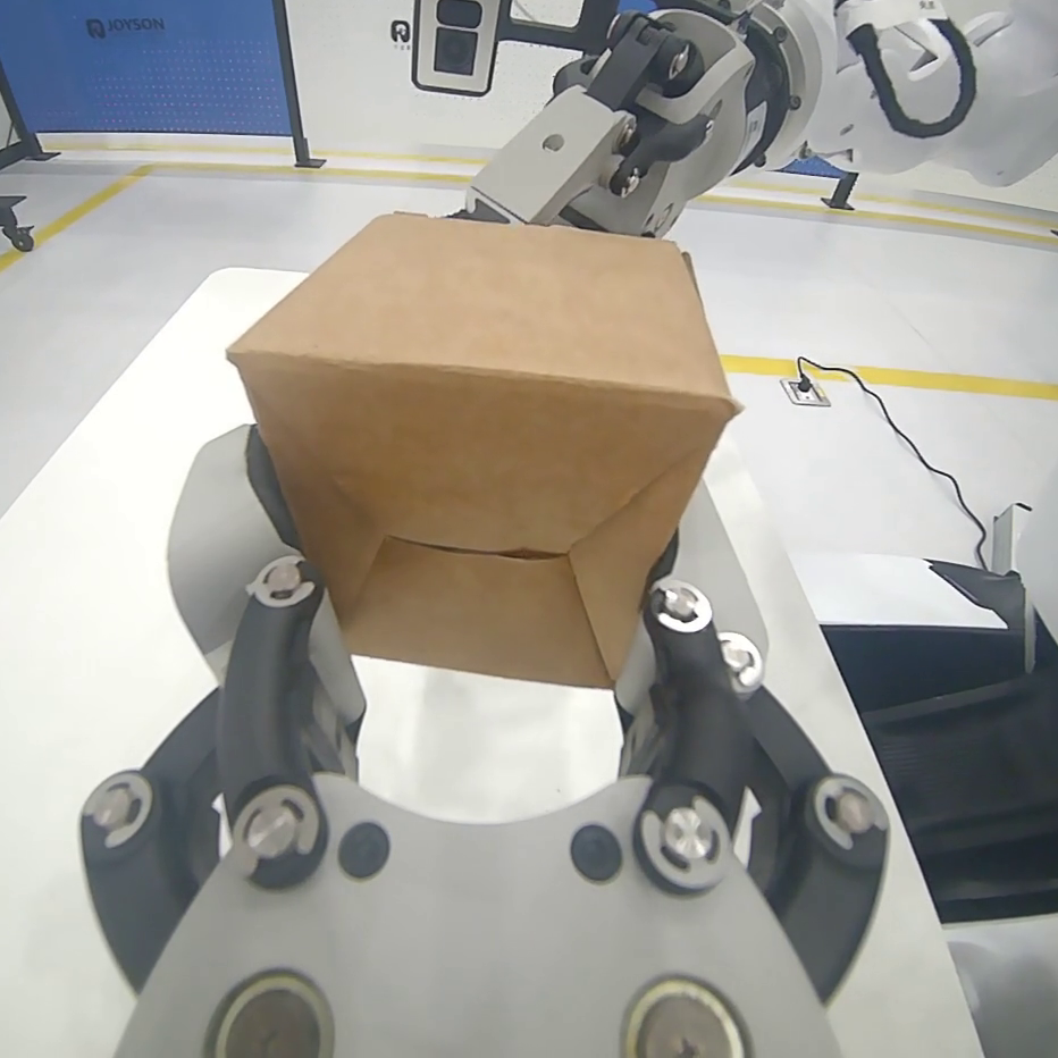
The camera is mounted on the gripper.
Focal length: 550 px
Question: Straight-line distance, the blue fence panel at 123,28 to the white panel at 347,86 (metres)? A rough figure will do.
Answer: roughly 1.11 m

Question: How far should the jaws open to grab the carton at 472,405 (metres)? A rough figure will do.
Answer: About 0.07 m across.

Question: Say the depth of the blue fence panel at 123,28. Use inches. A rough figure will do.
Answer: Its depth is about 96 in.

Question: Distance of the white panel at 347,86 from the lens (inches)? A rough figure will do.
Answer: It's about 103 in away.

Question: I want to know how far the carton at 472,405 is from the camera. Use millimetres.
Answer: 85 mm, roughly.

